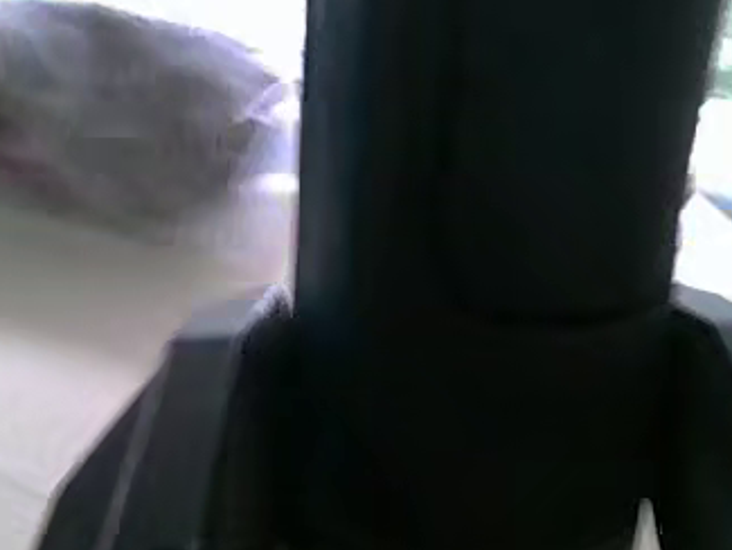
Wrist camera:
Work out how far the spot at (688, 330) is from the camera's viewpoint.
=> around 0.08 m
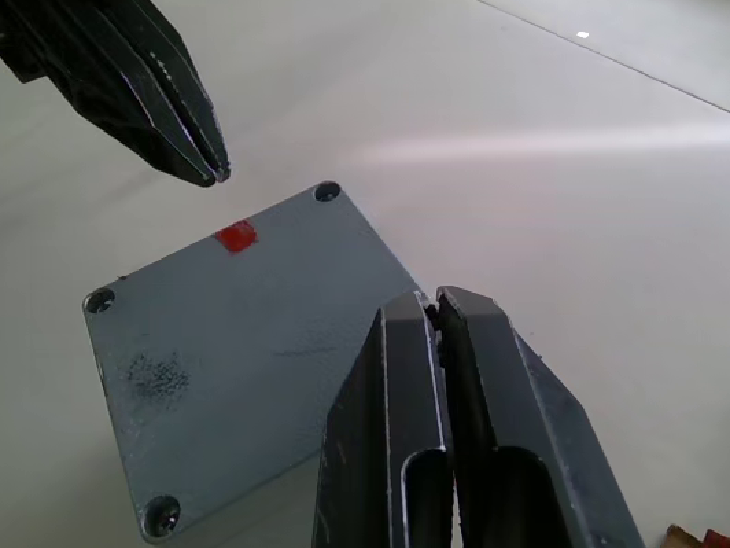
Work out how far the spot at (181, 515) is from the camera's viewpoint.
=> around 0.10 m
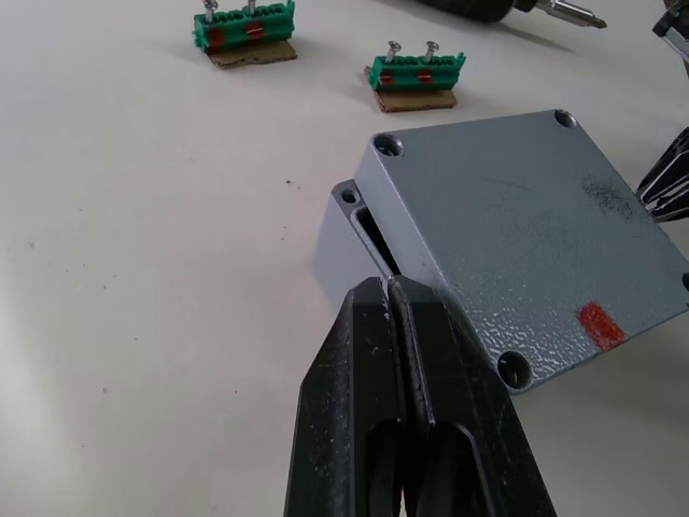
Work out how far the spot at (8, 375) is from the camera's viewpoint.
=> around 0.12 m
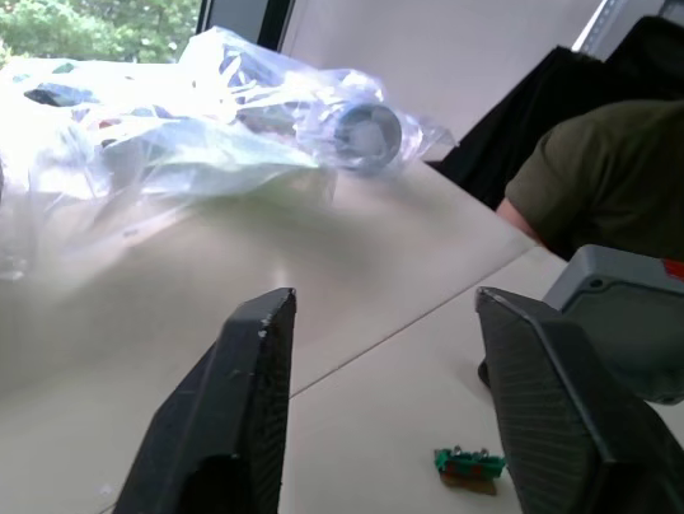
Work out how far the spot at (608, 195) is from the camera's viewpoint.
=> around 0.79 m
